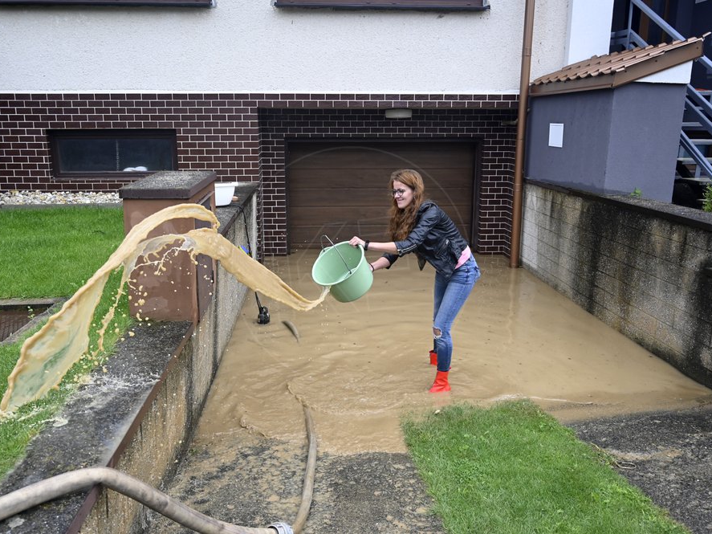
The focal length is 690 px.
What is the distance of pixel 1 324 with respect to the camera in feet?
18.6

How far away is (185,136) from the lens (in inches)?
395

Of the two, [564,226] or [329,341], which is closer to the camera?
[329,341]

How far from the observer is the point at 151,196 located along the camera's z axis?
475 cm

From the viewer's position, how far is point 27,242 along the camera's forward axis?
764cm

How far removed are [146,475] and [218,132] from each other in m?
6.99

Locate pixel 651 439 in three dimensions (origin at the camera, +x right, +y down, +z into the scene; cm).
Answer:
(222, 130, 522)

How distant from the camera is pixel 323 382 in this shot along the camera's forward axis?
6330 millimetres

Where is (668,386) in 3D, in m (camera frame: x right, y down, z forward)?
(2.83, 1.09, 6.31)

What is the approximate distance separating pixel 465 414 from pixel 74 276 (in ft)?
12.6

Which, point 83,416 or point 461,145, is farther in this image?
point 461,145

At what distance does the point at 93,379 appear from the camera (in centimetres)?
399

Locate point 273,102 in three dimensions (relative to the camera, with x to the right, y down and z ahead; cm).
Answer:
(-120, -239, 1007)

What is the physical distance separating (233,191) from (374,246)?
323 centimetres

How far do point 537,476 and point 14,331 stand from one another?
4.07m

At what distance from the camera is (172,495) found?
432cm

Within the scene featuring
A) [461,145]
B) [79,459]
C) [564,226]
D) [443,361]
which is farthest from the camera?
[461,145]

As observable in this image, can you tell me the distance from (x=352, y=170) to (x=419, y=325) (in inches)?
169

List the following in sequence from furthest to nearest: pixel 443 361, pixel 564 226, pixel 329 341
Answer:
1. pixel 564 226
2. pixel 329 341
3. pixel 443 361

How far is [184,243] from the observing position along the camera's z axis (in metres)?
4.80

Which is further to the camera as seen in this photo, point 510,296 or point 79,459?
point 510,296

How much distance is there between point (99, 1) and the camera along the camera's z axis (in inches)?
370

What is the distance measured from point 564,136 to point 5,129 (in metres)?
7.84
